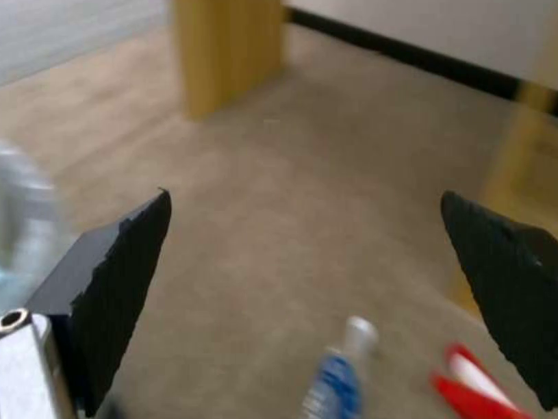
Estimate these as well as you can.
Give the depth of the red wrapper @ 478,391 relative to the camera. [centimeters]
43.3 centimetres
farther from camera: point 115,157 or point 413,313?
Point 115,157
Let me know the depth of point 346,182. [centimeters]
74.7 centimetres
